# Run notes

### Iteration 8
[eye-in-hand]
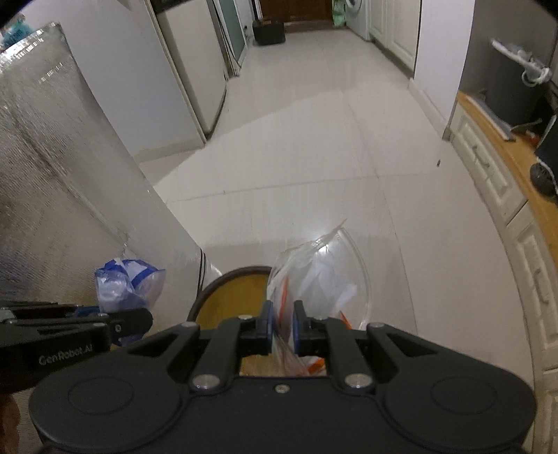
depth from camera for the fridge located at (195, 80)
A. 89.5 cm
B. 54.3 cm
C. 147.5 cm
A.


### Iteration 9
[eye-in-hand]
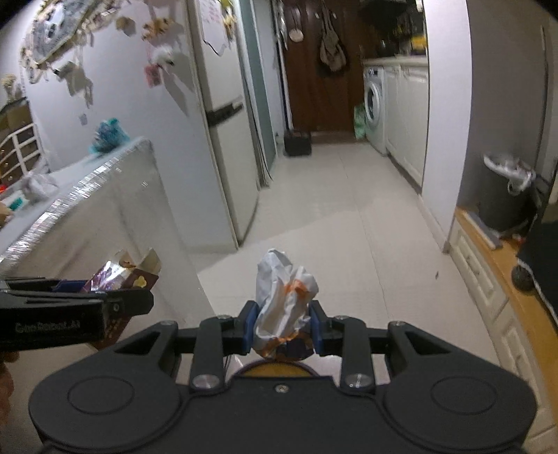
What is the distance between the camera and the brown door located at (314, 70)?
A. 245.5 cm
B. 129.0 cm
A.

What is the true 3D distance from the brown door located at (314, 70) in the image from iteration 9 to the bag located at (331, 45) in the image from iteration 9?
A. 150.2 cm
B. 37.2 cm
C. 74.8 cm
B.


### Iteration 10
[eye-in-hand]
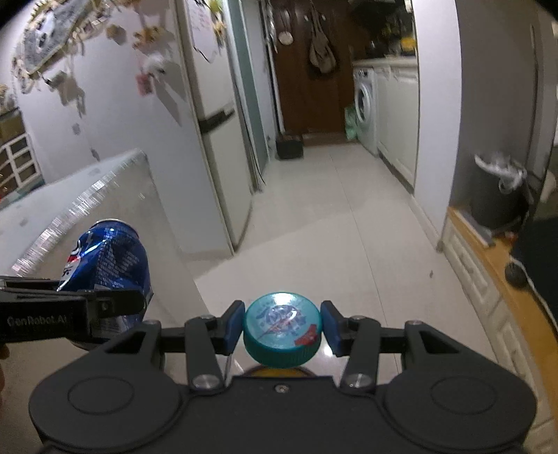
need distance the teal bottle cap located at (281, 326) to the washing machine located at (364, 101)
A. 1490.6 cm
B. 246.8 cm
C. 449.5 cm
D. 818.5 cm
B.

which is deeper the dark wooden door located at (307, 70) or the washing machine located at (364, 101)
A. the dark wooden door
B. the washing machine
A.

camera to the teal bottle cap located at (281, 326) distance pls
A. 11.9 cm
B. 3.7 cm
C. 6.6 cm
A.


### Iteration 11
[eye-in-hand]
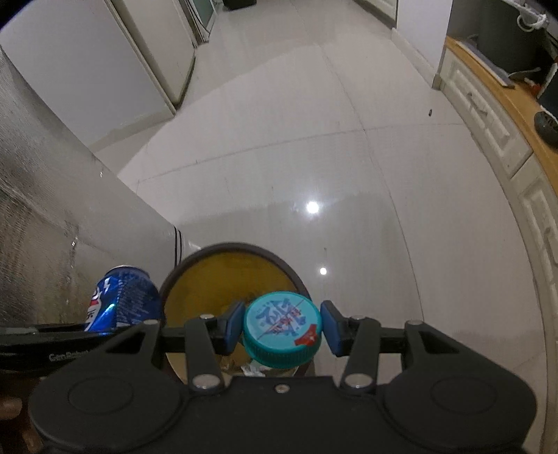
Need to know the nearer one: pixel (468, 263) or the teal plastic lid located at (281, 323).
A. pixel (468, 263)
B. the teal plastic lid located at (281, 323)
B.

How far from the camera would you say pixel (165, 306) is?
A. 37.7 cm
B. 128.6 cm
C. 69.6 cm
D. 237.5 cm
A.

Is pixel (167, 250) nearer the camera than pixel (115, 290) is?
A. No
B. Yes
A.

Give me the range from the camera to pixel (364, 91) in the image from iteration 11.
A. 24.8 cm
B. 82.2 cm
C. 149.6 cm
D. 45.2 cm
B.

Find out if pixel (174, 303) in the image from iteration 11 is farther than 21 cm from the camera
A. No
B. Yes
B.

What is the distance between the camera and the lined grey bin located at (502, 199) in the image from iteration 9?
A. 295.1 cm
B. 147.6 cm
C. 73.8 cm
C.

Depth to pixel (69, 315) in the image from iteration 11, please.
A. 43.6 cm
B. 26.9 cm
B.

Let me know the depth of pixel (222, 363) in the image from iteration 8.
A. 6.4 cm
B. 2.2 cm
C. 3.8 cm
A.

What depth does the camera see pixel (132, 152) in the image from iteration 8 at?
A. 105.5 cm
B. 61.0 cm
A.

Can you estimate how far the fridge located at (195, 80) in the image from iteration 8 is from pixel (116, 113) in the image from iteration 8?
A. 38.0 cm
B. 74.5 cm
A.

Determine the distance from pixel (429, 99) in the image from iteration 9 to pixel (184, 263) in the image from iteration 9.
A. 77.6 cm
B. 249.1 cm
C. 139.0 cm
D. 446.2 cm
C.

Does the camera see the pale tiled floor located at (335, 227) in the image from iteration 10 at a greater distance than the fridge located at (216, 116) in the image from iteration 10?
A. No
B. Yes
B.

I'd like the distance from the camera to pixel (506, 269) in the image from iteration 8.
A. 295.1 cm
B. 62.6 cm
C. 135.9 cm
B.

